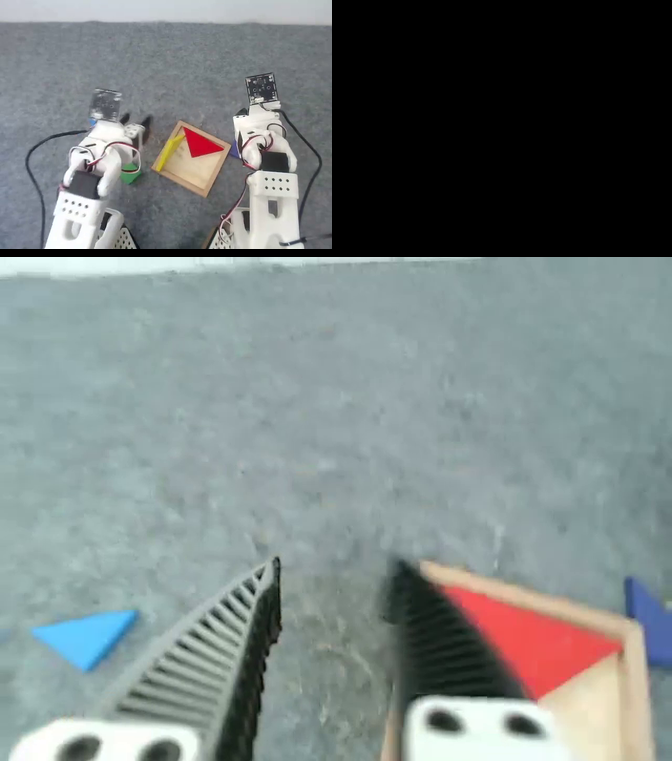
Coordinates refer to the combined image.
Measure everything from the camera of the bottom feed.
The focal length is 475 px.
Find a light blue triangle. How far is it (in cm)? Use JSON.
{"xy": [85, 636], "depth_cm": 21.3}
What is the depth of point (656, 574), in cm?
23.8
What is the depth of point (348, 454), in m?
0.245
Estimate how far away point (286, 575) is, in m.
0.225
